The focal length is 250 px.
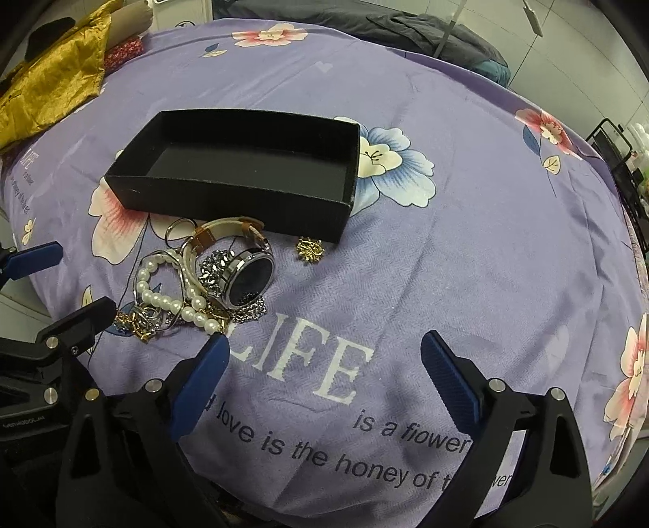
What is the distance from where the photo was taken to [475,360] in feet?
0.46

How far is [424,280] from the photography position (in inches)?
6.56

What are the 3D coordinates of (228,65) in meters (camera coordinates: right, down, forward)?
(-0.161, -0.333, 0.299)

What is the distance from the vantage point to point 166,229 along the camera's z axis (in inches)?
6.74

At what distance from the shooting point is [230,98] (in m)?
0.25

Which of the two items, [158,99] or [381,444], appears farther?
[158,99]

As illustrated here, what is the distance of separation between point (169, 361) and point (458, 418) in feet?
0.54

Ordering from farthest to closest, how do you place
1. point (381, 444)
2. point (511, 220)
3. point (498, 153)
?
point (498, 153), point (511, 220), point (381, 444)

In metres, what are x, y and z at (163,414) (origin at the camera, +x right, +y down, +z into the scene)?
(-0.051, 0.048, 0.056)

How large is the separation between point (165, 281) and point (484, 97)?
0.56m

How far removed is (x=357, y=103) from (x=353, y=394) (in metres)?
0.31

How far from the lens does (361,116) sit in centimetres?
25.6

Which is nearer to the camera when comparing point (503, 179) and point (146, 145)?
point (146, 145)

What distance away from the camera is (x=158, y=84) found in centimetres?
26.6

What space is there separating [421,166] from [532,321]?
0.18m

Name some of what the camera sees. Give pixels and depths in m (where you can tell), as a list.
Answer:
- gold brooch (310,250): 0.168 m
- pearl bracelet (170,300)
- open black box (227,202): 0.154 m
- beige-strap watch (249,280): 0.141 m

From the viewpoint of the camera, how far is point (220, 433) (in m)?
0.12

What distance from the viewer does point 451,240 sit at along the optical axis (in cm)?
18.4
